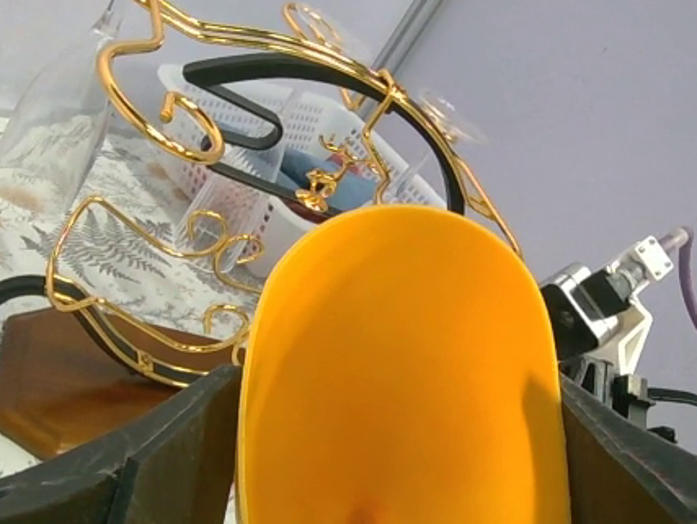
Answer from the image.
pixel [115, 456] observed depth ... 9 cm
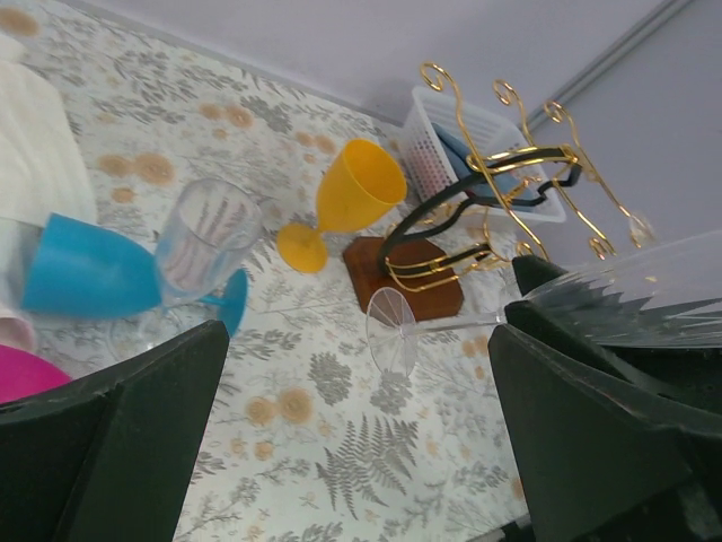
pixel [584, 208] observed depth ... 90 cm
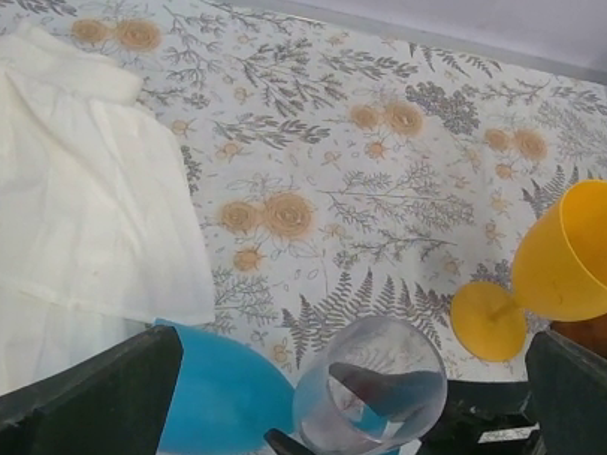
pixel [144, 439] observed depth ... 13 cm
